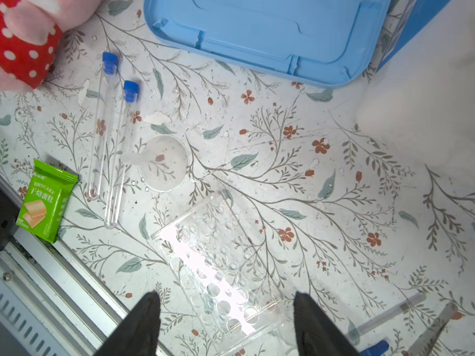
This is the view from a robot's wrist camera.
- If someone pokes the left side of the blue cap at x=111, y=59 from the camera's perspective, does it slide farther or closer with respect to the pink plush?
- Farther
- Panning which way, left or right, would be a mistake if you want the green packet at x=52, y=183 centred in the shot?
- Right
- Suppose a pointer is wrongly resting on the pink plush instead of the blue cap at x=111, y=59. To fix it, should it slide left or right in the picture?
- Right
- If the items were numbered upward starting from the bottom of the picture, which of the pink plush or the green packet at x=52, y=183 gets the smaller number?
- The green packet
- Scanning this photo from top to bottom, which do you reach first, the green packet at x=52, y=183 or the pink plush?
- The pink plush
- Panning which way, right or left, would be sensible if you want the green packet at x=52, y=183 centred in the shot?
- Left
